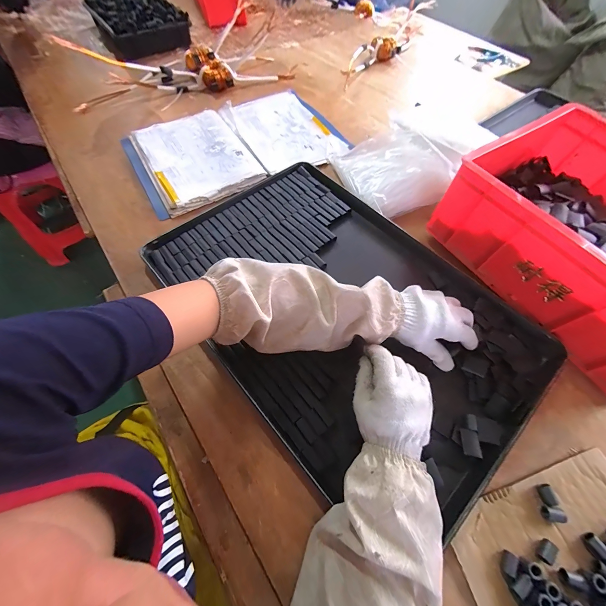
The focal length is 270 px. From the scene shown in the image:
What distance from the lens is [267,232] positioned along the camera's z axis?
511 millimetres

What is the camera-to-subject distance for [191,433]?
1.233 ft

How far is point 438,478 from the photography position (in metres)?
0.33

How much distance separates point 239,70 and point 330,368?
3.132ft

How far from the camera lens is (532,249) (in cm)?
39.1

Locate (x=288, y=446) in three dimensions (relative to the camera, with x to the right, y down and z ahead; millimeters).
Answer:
(-18, 183, 346)

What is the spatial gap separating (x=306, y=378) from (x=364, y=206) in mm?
358

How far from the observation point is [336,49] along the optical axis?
0.94 meters

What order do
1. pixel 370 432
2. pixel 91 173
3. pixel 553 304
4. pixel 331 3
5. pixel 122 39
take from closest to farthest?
pixel 370 432 → pixel 553 304 → pixel 91 173 → pixel 122 39 → pixel 331 3

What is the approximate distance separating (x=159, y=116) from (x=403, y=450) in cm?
91.7

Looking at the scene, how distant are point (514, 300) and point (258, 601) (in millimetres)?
533

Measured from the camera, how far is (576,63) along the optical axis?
1.55 m

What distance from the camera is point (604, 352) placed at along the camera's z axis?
1.219 ft

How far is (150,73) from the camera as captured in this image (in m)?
0.75

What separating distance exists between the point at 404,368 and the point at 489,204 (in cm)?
28.4

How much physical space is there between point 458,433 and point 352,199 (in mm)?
445

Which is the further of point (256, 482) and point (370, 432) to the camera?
point (256, 482)

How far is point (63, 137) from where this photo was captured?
69.5 centimetres

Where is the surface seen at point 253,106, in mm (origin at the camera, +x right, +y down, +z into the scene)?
(-134, -530, 736)

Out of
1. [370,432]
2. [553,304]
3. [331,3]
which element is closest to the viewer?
[370,432]

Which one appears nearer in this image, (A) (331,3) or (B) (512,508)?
(B) (512,508)

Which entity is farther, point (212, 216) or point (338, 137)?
point (338, 137)

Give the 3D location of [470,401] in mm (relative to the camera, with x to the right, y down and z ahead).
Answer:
(235, 138, 382)
